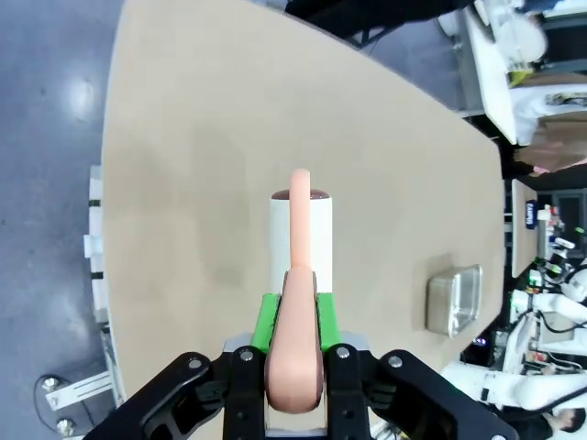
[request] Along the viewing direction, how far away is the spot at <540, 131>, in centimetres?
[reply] 147.5
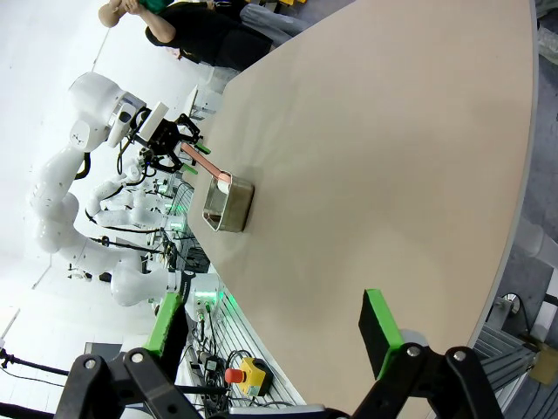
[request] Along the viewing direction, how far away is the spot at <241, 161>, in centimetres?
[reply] 78.7
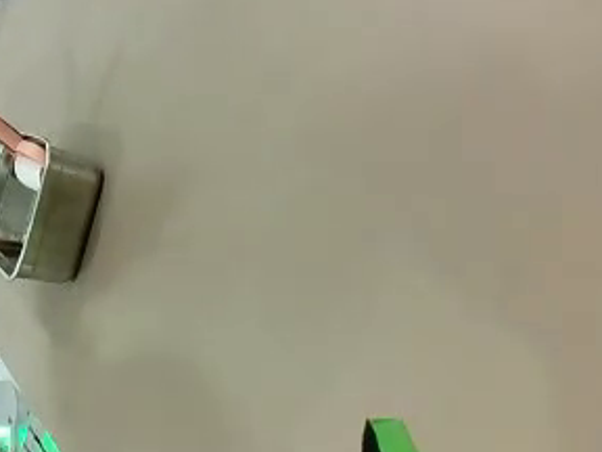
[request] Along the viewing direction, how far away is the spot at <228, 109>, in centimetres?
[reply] 49.1
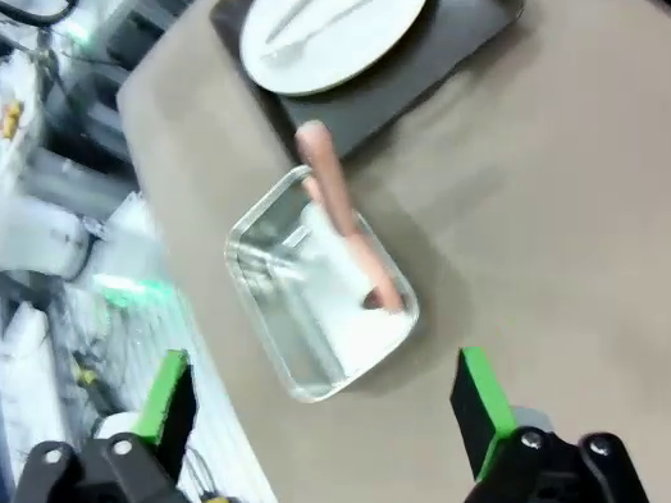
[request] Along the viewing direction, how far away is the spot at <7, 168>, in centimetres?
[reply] 154.1
